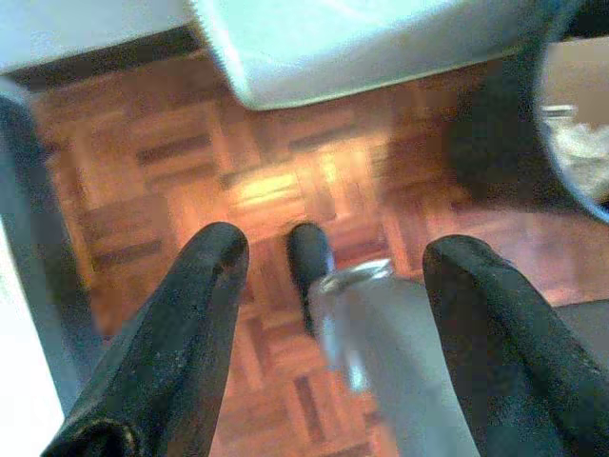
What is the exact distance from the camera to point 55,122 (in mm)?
634

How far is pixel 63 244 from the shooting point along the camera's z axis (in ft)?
2.045

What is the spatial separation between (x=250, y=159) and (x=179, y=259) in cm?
58.3

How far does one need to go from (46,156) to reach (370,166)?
53.9 centimetres

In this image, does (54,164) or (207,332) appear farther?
(54,164)

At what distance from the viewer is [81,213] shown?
0.644m

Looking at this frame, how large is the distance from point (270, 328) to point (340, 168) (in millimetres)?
300

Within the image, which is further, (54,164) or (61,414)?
(54,164)

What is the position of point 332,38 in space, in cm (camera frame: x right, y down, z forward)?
(3.1, -20.8, 42.2)

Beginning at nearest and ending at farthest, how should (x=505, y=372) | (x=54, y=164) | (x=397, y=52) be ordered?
(x=505, y=372) < (x=397, y=52) < (x=54, y=164)

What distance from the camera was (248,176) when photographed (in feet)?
2.135

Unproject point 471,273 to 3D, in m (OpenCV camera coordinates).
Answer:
(0.034, 0.009, 0.078)

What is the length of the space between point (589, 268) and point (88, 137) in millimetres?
900

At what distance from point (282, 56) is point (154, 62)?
0.308 meters

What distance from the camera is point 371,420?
26.81 inches

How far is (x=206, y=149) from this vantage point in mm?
645

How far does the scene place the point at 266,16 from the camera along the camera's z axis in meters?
0.342

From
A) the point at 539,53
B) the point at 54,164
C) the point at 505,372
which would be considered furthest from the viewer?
the point at 54,164

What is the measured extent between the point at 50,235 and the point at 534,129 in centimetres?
67.5

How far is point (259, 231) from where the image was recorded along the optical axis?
65.7 cm

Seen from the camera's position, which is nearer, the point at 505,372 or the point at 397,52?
the point at 505,372

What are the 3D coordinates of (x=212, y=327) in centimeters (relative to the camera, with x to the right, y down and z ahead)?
(-1.6, 1.8, 7.0)

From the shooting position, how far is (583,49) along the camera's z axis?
1.520 feet
